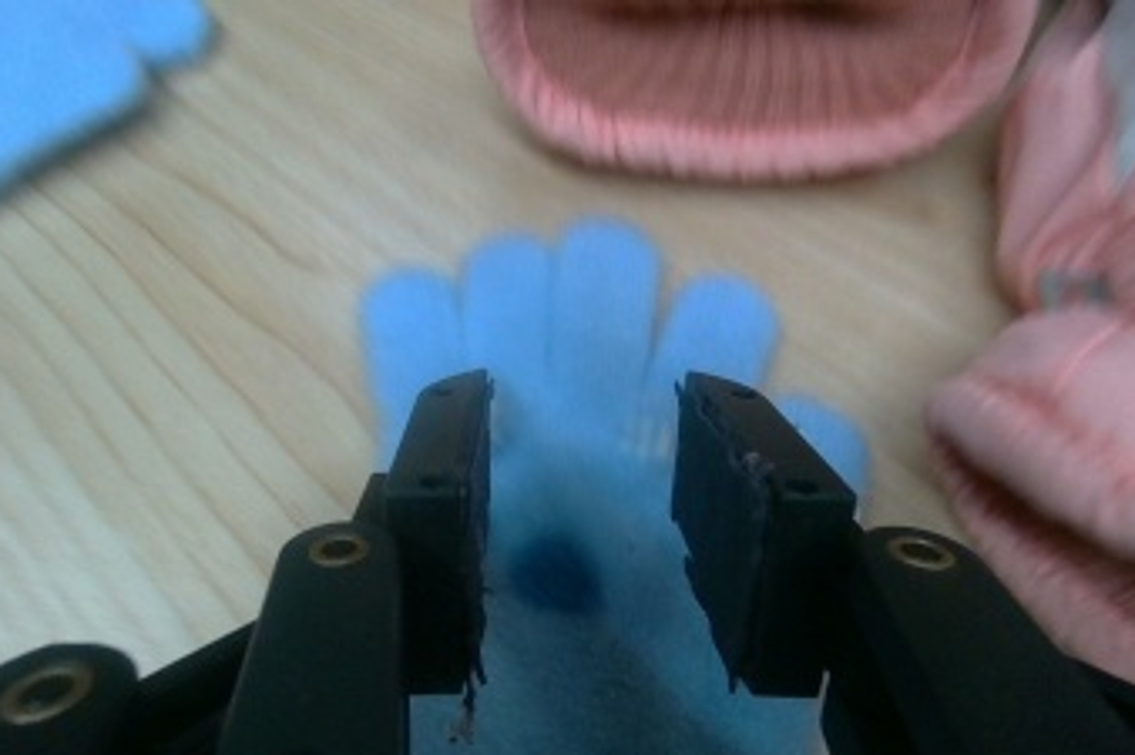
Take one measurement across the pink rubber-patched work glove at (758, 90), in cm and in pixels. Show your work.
Real size ≈ 9.2 cm
Edge pixels: (502, 90), (999, 90)
Size in the image = 999 − 502 = 497 px
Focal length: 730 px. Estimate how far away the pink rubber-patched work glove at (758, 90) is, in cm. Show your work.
Depth = focal length × real size / size in the image = 730 × 9.2 / 497 = 13.5 cm
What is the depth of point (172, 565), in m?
0.120
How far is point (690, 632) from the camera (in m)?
0.092
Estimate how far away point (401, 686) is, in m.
0.053
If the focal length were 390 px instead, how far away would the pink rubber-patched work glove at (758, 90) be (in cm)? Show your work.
Depth = focal length × real size / size in the image = 390 × 9.2 / 497 = 7.2 cm
